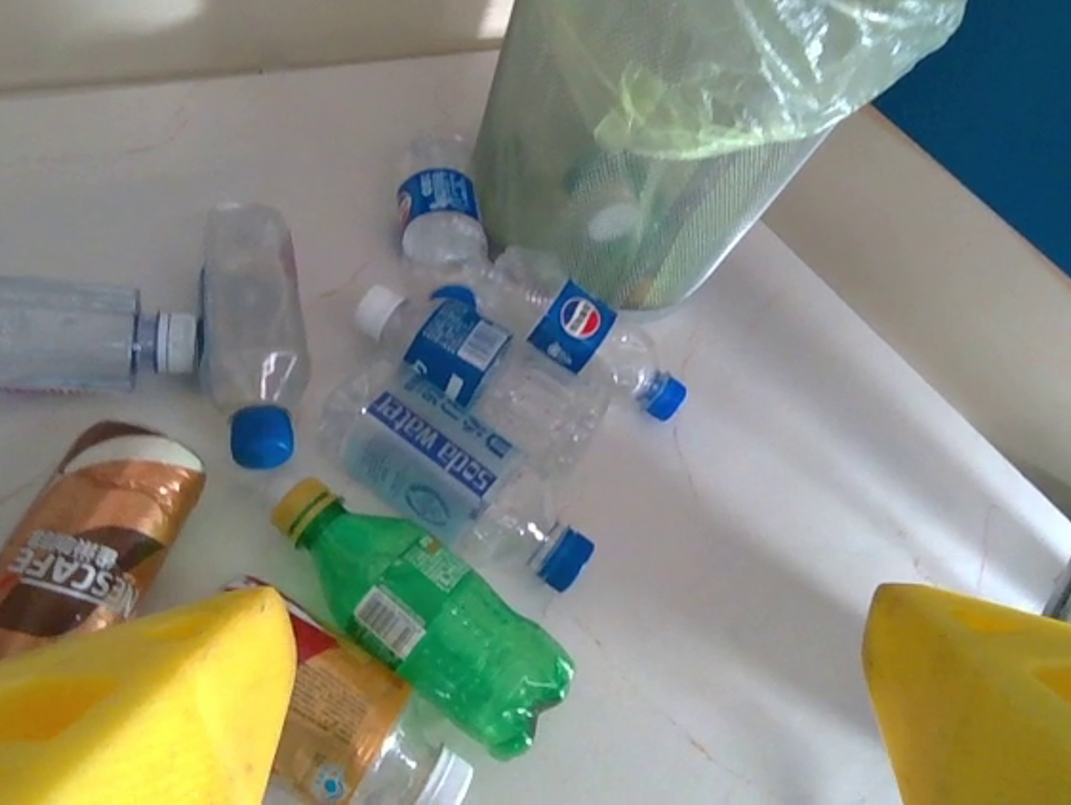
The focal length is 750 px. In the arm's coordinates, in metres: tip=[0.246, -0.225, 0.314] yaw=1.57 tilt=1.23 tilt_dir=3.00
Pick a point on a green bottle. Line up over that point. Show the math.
Green bottle: at (429, 626)
Going straight down, the gripper lands: below the picture
Error right in the picture ≈ 0.026 m
Error up in the picture ≈ 0.097 m
Picture right, in the arm's axes = (cos(yaw), sin(yaw)) = (cos(1.57), sin(1.57)) = (0.001, 1.000)
Picture up, in the arm's axes = (-sin(yaw), cos(yaw)) = (-1.000, 0.001)
Move = error right × picture right + error up × picture up = 0.026 × (0.001, 1.000) + 0.097 × (-1.000, 0.001) = (-0.097, 0.026) m
Target = tip + move = (0.246, -0.225) + (-0.097, 0.026) = (0.149, -0.199) m
Distance to move = √((-0.097)² + 0.026²) = 0.100 m
Already lined up (within 0.02 m)? 0.100 ≥ 0.02, so no
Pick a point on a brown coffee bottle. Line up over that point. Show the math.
Brown coffee bottle: at (79, 529)
Going straight down, the gripper lands: below the picture
Error right in the picture ≈ -0.122 m
Error up in the picture ≈ 0.113 m
Picture right, in the arm's axes = (cos(yaw), sin(yaw)) = (cos(1.57), sin(1.57)) = (0.001, 1.000)
Picture up, in the arm's axes = (-sin(yaw), cos(yaw)) = (-1.000, 0.001)
Move = error right × picture right + error up × picture up = -0.122 × (0.001, 1.000) + 0.113 × (-1.000, 0.001) = (-0.113, -0.122) m
Target = tip + move = (0.246, -0.225) + (-0.113, -0.122) = (0.133, -0.347) m
Distance to move = √((-0.113)² + (-0.122)²) = 0.166 m
Already lined up (within 0.02 m)? 0.166 ≥ 0.02, so no
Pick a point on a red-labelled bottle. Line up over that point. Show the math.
Red-labelled bottle: at (336, 720)
Going straight down, the gripper lands: below the picture
Error right in the picture ≈ -0.006 m
Error up in the picture ≈ 0.055 m
Picture right, in the arm's axes = (cos(yaw), sin(yaw)) = (cos(1.57), sin(1.57)) = (0.001, 1.000)
Picture up, in the arm's axes = (-sin(yaw), cos(yaw)) = (-1.000, 0.001)
Move = error right × picture right + error up × picture up = -0.006 × (0.001, 1.000) + 0.055 × (-1.000, 0.001) = (-0.055, -0.006) m
Target = tip + move = (0.246, -0.225) + (-0.055, -0.006) = (0.191, -0.231) m
Distance to move = √((-0.055)² + (-0.006)²) = 0.055 m
Already lined up (within 0.02 m)? 0.055 ≥ 0.02, so no
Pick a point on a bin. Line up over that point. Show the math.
Bin: at (688, 117)
Going straight down, the gripper lands: below the picture
Error right in the picture ≈ 0.109 m
Error up in the picture ≈ 0.343 m
Picture right, in the arm's axes = (cos(yaw), sin(yaw)) = (cos(1.57), sin(1.57)) = (0.001, 1.000)
Picture up, in the arm's axes = (-sin(yaw), cos(yaw)) = (-1.000, 0.001)
Move = error right × picture right + error up × picture up = 0.109 × (0.001, 1.000) + 0.343 × (-1.000, 0.001) = (-0.343, 0.109) m
Target = tip + move = (0.246, -0.225) + (-0.343, 0.109) = (-0.097, -0.116) m
Distance to move = √((-0.343)² + 0.109²) = 0.360 m
Already lined up (within 0.02 m)? 0.360 ≥ 0.02, so no
